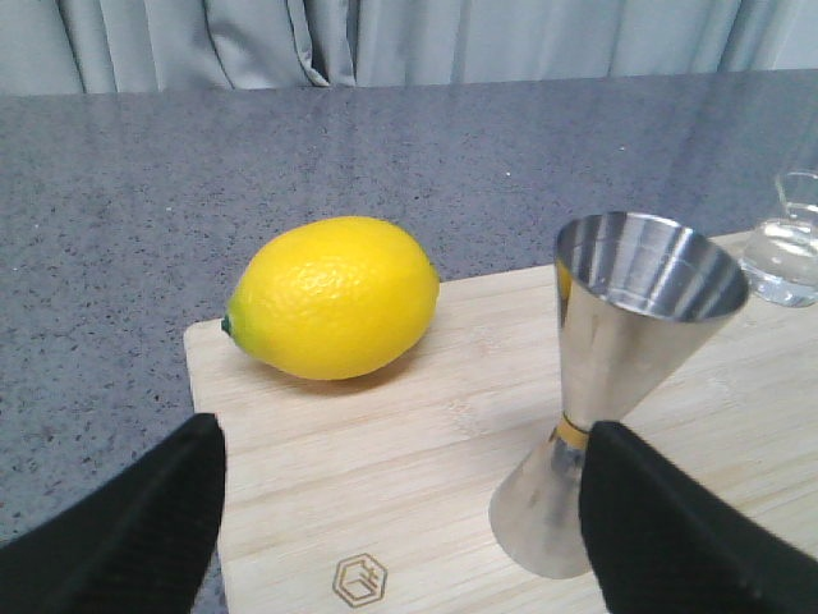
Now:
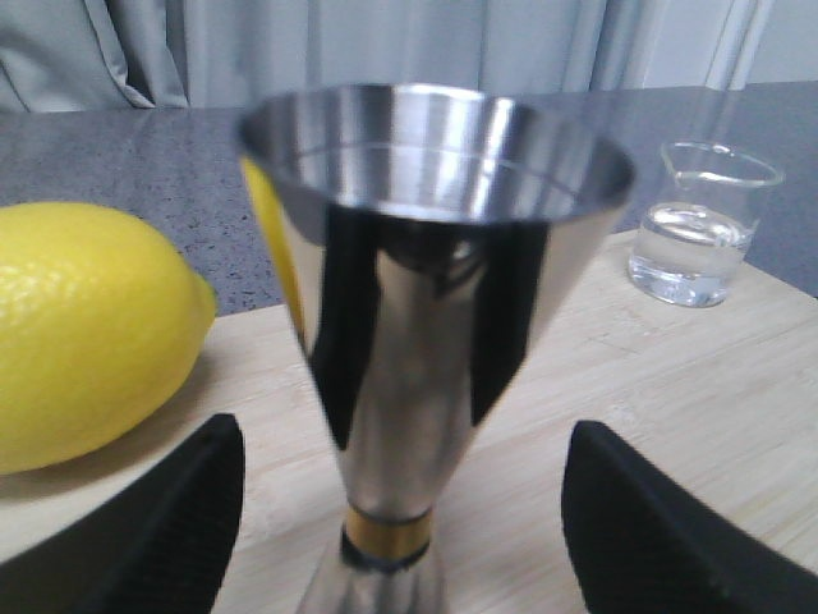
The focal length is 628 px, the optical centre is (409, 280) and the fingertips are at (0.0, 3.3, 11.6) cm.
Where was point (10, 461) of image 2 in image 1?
[335, 374]
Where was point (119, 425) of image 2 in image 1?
[391, 358]
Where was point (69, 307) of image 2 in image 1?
[381, 291]
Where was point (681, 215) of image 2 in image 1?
[788, 229]
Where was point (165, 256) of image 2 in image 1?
[420, 256]
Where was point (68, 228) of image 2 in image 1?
[373, 240]
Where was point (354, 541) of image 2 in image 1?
[563, 438]
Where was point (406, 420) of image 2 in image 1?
[605, 394]
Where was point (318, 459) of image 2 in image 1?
[503, 392]
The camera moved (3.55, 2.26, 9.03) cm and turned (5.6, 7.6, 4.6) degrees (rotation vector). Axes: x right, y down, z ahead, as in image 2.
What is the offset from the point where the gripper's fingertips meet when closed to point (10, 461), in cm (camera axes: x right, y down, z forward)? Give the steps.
Same point in image 1: (335, 374)
Lens distortion: small
Without the rotation = (335, 374) rotated by (-5.6, -7.6, -4.6) degrees = (257, 450)
Parallax in x = 257 − 10 = 247 px
Pixels from centre = 257 − 409 = -152 px
Depth = (focal length × move right − pixels from centre × move ahead) ÷ parallax = (628 × 3.55 − (-152) × 9.03) ÷ 247 = (2229.4 − (-1372.56)) ÷ 247 = 3601.96 ÷ 247 = 14.6 cm
Right of the camera = (x − centre x) × depth ÷ focal length = (10 − 409) × 14.6 ÷ 628 = -9.3 cm
Down from the camera = (y − centre y) × depth ÷ focal length = (461 − 280) × 14.6 ÷ 628 = 4.2 cm
Offset = (right, down, depth) − fingertips = (-9.3, 4.2, 14.6) − (0.0, 3.3, 11.6) = (-9.3, 0.9, 3.0) cm
Would the fingertips close on that exact spot? no
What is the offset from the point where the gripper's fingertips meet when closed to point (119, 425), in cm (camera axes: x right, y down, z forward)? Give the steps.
Same point in image 1: (391, 358)
Lens distortion: small
Without the rotation = (391, 358) rotated by (-5.6, -7.6, -4.6) degrees = (315, 427)
Parallax in x = 315 − 119 = 196 px
Pixels from centre = 315 − 409 = -94 px
Depth = (focal length × move right − pixels from centre × move ahead) ÷ parallax = (628 × 3.55 − (-94) × 9.03) ÷ 196 = (2229.4 − (-848.82)) ÷ 196 = 3078.22 ÷ 196 = 15.7 cm
Right of the camera = (x − centre x) × depth ÷ focal length = (119 − 409) × 15.7 ÷ 628 = -7.2 cm
Down from the camera = (y − centre y) × depth ÷ focal length = (425 − 280) × 15.7 ÷ 628 = 3.6 cm
Offset = (right, down, depth) − fingertips = (-7.2, 3.6, 15.7) − (0.0, 3.3, 11.6) = (-7.2, 0.3, 4.1) cm
Would the fingertips close on that exact spot? no
